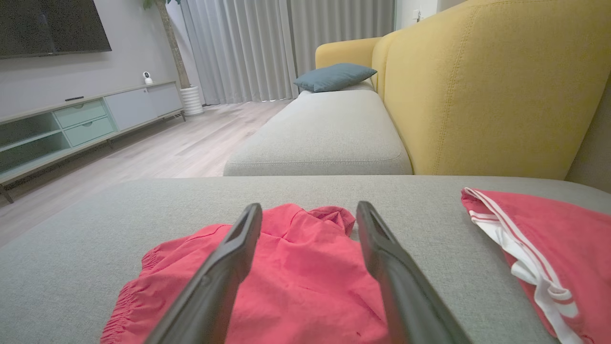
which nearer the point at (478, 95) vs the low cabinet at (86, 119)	The point at (478, 95)
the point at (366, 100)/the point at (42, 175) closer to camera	The point at (366, 100)
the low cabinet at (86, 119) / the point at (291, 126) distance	210.3 cm
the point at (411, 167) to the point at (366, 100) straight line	65.9 cm
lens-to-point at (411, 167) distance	65.2 cm
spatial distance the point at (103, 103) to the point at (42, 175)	76.6 cm
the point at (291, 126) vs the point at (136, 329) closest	The point at (136, 329)
